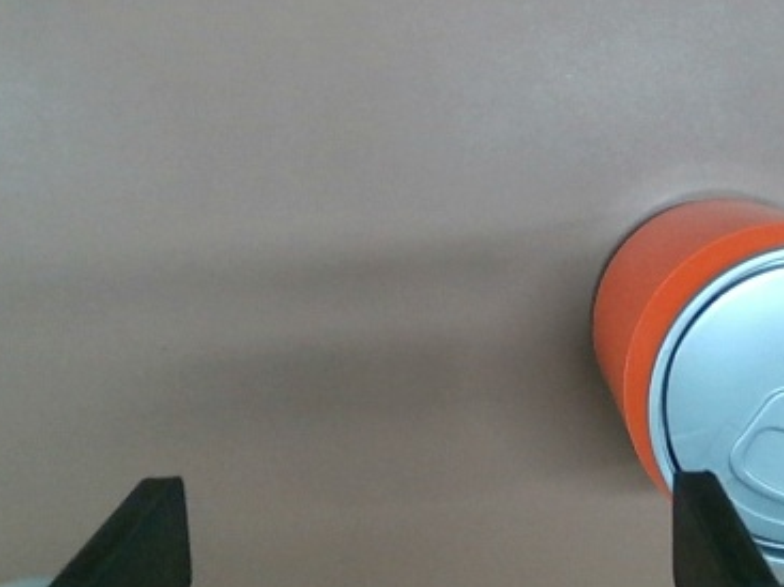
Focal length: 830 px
- What's the along-axis gap between the gripper tips and the can?
(a) 23.9 cm (b) 35.3 cm
- a
- On which side, left or right, of the fingers is the can?
(a) left (b) right
- b
